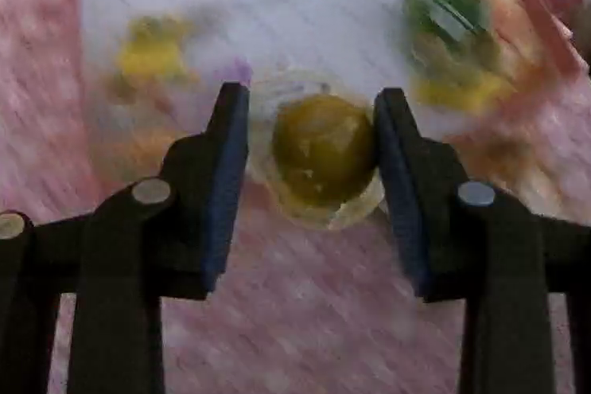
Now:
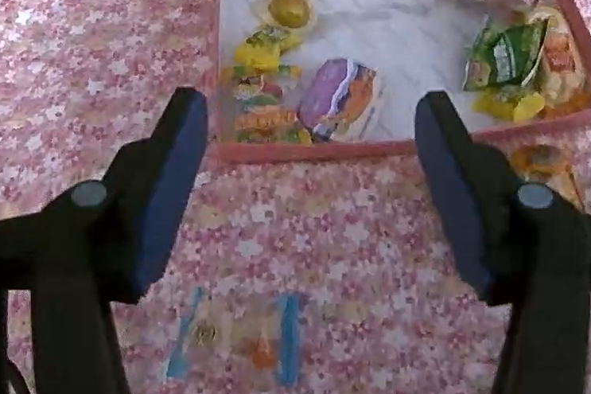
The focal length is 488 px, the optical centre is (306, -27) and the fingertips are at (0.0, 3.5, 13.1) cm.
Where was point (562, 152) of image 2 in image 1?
[526, 138]
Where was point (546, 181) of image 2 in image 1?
[496, 177]
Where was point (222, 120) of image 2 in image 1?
[97, 151]
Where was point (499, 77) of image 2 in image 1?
[442, 58]
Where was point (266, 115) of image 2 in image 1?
[153, 137]
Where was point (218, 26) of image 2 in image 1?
[81, 34]
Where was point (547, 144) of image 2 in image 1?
[508, 132]
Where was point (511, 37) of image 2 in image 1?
[449, 9]
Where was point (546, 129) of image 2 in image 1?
[503, 114]
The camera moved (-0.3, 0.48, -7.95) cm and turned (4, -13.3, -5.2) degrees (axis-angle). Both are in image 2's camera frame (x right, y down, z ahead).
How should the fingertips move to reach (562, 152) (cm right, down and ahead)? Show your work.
In image 1: (526, 138)
Lens distortion: too large to triangulate
Estimated depth ≈ 28.1 cm
Right of the camera ≈ 17.3 cm
Down from the camera ≈ 12.1 cm
Offset = (right, down, depth) − fingertips = (17.3, 12.1, 28.1) − (0.0, 3.5, 13.1) = (17.3, 8.6, 15.0) cm
Between the fingers? no
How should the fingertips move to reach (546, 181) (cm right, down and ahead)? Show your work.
In image 1: (496, 177)
Lens distortion: too large to triangulate
Estimated depth ≈ 25.8 cm
Right of the camera ≈ 15.0 cm
Down from the camera ≈ 13.0 cm
Offset = (right, down, depth) − fingertips = (15.0, 13.0, 25.8) − (0.0, 3.5, 13.1) = (15.0, 9.5, 12.7) cm
Between the fingers? no
